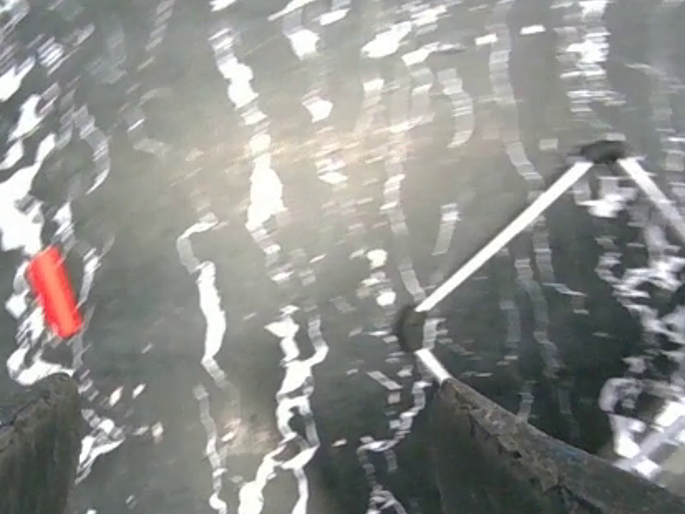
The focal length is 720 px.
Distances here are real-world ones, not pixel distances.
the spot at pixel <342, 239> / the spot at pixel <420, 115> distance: 77 millimetres
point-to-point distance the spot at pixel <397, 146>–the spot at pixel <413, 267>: 64 millimetres
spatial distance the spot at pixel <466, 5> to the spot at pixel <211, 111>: 145 millimetres
